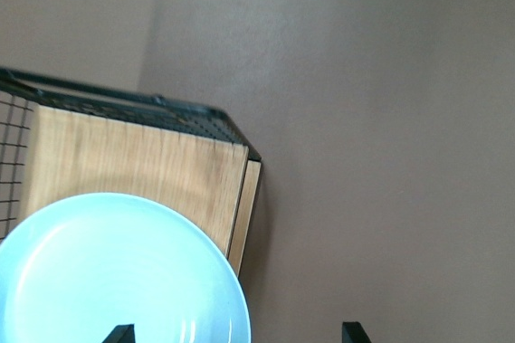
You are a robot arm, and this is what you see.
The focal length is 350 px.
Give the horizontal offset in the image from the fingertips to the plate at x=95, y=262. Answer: Should be 103 millimetres to the left.
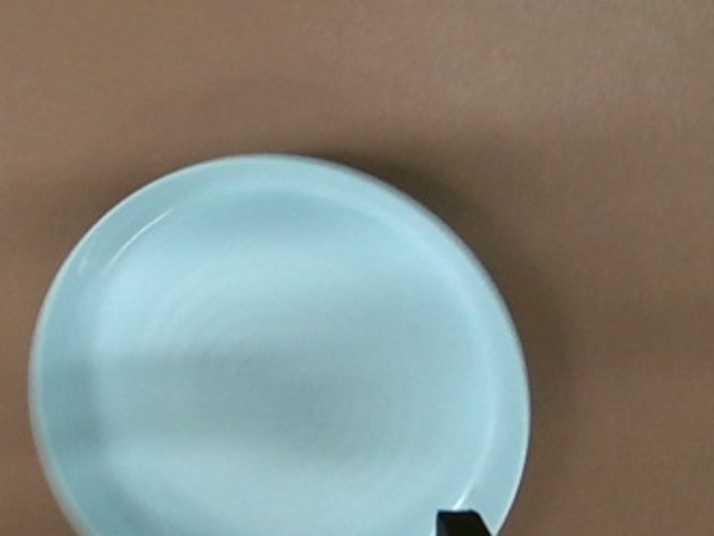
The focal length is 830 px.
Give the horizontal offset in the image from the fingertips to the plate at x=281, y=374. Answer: Should be 26 millimetres to the right.
